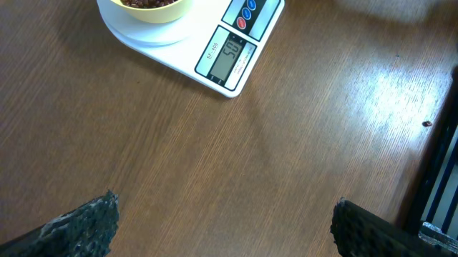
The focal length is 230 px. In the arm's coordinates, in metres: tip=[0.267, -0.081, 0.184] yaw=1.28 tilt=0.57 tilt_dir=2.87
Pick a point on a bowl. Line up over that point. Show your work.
Bowl: pixel (162, 14)
Going straight down, the gripper lands at: (229, 174)
Error right in the image ≈ -0.070 m
Error up in the image ≈ 0.166 m
Image right, in the arm's axes = (cos(yaw), sin(yaw)) = (cos(1.28), sin(1.28)) = (0.287, 0.958)
Image up, in the arm's axes = (-sin(yaw), cos(yaw)) = (-0.958, 0.287)
Move = error right * image right + error up * image up = -0.070 * (0.287, 0.958) + 0.166 * (-0.958, 0.287) = (-0.179, -0.019) m
Target = tip + move = (0.267, -0.081) + (-0.179, -0.019) = (0.088, -0.100) m
Length of the move = sqrt((-0.179)^2 + (-0.019)^2) = 0.180 m
Already lined up (within 0.02 m)? 0.180 >= 0.02, so no
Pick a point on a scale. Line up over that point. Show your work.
Scale: pixel (209, 45)
Going straight down, the gripper lands at: (229, 174)
Error right in the image ≈ -0.026 m
Error up in the image ≈ 0.158 m
Image right, in the arm's axes = (cos(yaw), sin(yaw)) = (cos(1.28), sin(1.28)) = (0.287, 0.958)
Image up, in the arm's axes = (-sin(yaw), cos(yaw)) = (-0.958, 0.287)
Move = error right * image right + error up * image up = -0.026 * (0.287, 0.958) + 0.158 * (-0.958, 0.287) = (-0.159, 0.020) m
Target = tip + move = (0.267, -0.081) + (-0.159, 0.020) = (0.108, -0.061) m
Length of the move = sqrt((-0.159)^2 + 0.020^2) = 0.160 m
Already lined up (within 0.02 m)? 0.160 >= 0.02, so no
